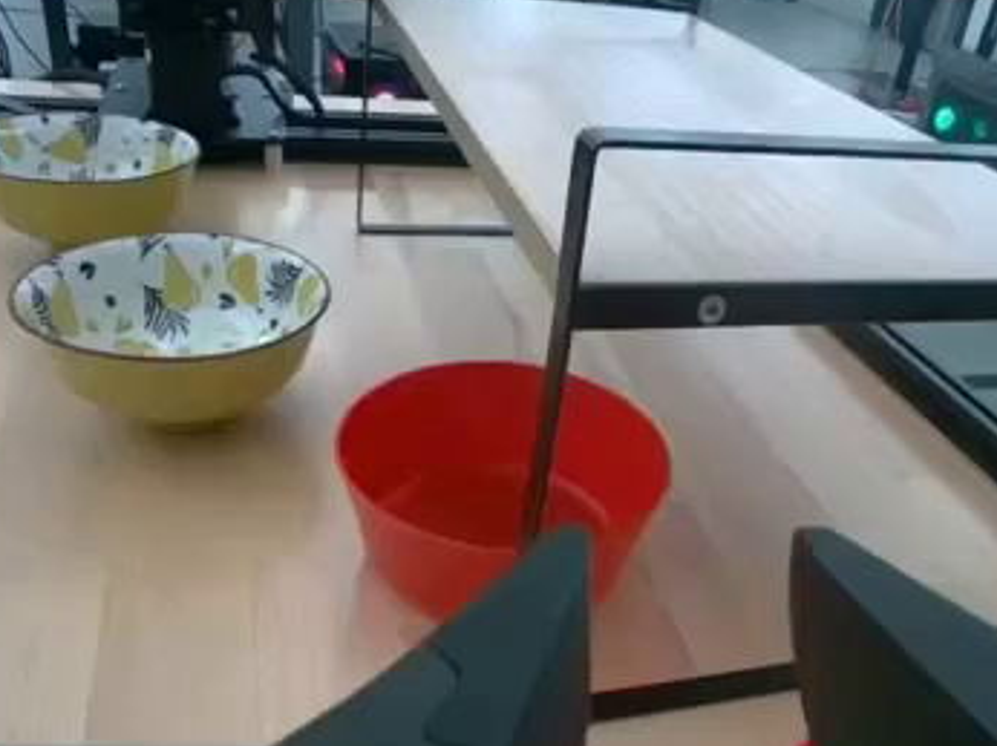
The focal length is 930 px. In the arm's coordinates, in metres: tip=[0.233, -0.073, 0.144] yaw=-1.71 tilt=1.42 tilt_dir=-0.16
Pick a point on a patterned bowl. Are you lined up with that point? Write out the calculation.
Patterned bowl: at (174, 315)
Going straight down, the gripper lands: below the image
Gap right in the image ≈ -0.190 m
Gap up in the image ≈ 0.297 m
Image right, in the arm's axes = (cos(yaw), sin(yaw)) = (cos(-1.71), sin(-1.71)) = (-0.139, -0.990)
Image up, in the arm's axes = (-sin(yaw), cos(yaw)) = (0.990, -0.139)
Move = gap right × image right + gap up × image up = -0.190 × (-0.139, -0.990) + 0.297 × (0.990, -0.139) = (0.320, 0.147) m
New position = tip + move = (0.233, -0.073) + (0.320, 0.147) = (0.553, 0.074) m
Distance to move = √(0.320² + 0.147²) = 0.352 m
Lined up (within 0.02 m)? 0.352 ≥ 0.02, so no
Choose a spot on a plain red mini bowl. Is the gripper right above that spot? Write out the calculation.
Plain red mini bowl: at (436, 439)
Going straight down, the gripper lands: below the image
Gap right in the image ≈ -0.061 m
Gap up in the image ≈ 0.229 m
Image right, in the arm's axes = (cos(yaw), sin(yaw)) = (cos(-1.71), sin(-1.71)) = (-0.139, -0.990)
Image up, in the arm's axes = (-sin(yaw), cos(yaw)) = (0.990, -0.139)
Move = gap right × image right + gap up × image up = -0.061 × (-0.139, -0.990) + 0.229 × (0.990, -0.139) = (0.235, 0.029) m
New position = tip + move = (0.233, -0.073) + (0.235, 0.029) = (0.468, -0.044) m
Distance to move = √(0.235² + 0.029²) = 0.237 m
Lined up (within 0.02 m)? 0.237 ≥ 0.02, so no
